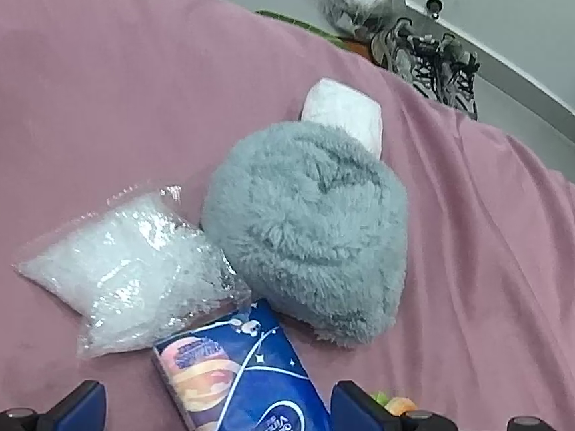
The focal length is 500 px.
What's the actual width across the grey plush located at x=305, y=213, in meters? Probably around 0.089 m.
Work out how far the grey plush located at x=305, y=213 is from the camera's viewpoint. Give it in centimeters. Its depth is about 17.6 cm.
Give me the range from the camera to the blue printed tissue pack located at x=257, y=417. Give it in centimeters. It's about 17.8 cm away.
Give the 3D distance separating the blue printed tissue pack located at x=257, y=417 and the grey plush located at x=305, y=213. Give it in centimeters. Around 7.7 cm, point to point.
